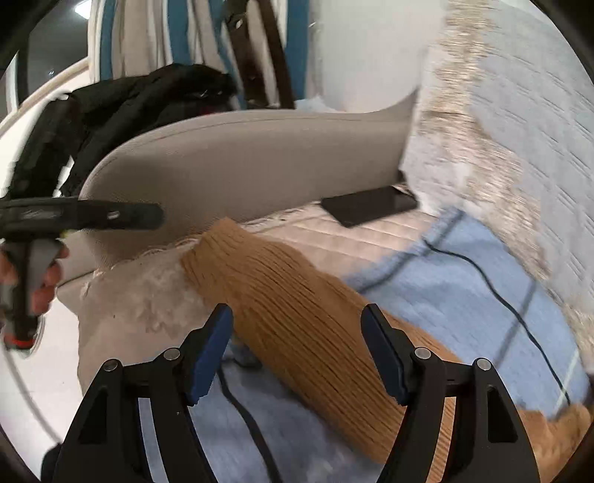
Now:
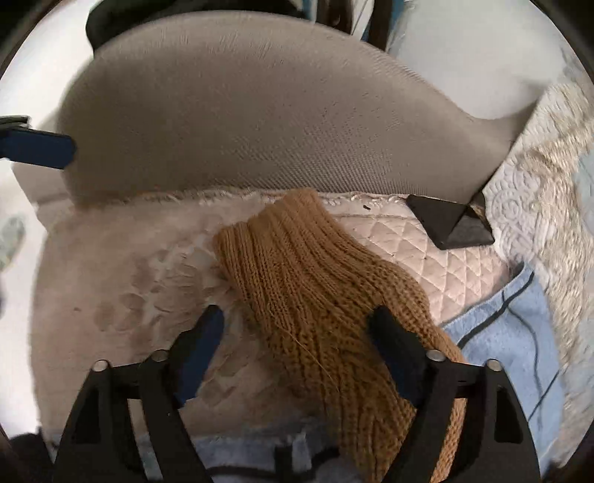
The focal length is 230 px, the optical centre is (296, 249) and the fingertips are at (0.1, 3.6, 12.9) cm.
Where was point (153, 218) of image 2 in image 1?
[150, 262]
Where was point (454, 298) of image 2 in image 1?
[367, 257]
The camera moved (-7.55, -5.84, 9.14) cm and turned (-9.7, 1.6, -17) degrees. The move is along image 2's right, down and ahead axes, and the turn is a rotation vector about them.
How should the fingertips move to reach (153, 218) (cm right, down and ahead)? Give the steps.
Match in image 1: (150, 262)
Lens distortion: large, but it mostly cancels out here
Without the rotation = (150, 262) rotated by (9.7, -1.6, 17) degrees = (146, 177)
Shift in y = 177 - 218 = -41 px
Pixels from centre = 177 - 249 = -72 px
Depth = (focal length * move down - pixels from centre * move ahead) / shift = (230 * (-5.84) - (-72) * 9.14) / (-41) = (-1343.2 - (-658.08)) / (-41) = -685.12 / (-41) = 16.7 cm
Right of the camera: about -12.2 cm
Down from the camera: about -2.6 cm
Offset = (right, down, depth) - fingertips = (-12.2, -2.6, 16.7) - (0.1, 3.6, 12.9) = (-12.3, -6.2, 3.8) cm
Between the fingers? no
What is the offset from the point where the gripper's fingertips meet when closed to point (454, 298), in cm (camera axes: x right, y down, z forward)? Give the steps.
Match in image 1: (367, 257)
Lens distortion: too large to triangulate
Depth by eye: about 18.0 cm
Right of the camera: about 15.4 cm
Down from the camera: about 4.7 cm
Offset = (right, down, depth) - fingertips = (15.4, 4.7, 18.0) - (0.1, 3.6, 12.9) = (15.3, 1.1, 5.1) cm
Between the fingers? no
